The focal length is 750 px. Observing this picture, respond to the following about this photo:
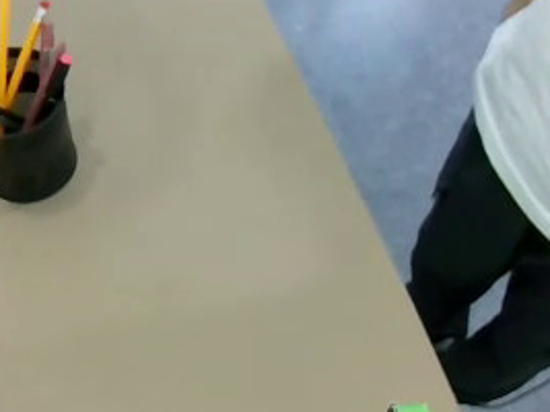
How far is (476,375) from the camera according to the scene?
113.4 cm

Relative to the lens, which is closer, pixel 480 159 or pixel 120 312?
pixel 120 312

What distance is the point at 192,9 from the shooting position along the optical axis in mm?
697

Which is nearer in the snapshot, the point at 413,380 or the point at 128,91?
the point at 413,380

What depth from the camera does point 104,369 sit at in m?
0.52

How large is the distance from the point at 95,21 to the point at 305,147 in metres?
0.23

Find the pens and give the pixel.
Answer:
(21, 62)

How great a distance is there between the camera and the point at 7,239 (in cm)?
55.9

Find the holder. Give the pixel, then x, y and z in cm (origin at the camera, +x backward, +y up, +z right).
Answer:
(19, 139), at (-50.0, 4.7, -17.7)

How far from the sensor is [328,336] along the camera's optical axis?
55.8 centimetres

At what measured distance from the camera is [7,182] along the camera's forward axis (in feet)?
1.80

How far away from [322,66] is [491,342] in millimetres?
1060

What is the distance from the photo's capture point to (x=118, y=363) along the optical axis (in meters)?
0.53

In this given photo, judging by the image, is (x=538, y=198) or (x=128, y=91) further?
(x=538, y=198)

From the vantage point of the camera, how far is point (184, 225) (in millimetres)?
586

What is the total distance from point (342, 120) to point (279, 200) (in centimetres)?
126.9

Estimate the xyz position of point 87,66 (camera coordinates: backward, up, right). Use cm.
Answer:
(-64.9, 12.6, -16.6)

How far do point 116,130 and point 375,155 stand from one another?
4.101 ft

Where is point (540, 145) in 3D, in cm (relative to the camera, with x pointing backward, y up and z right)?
(-71.3, 6.0, 26.5)
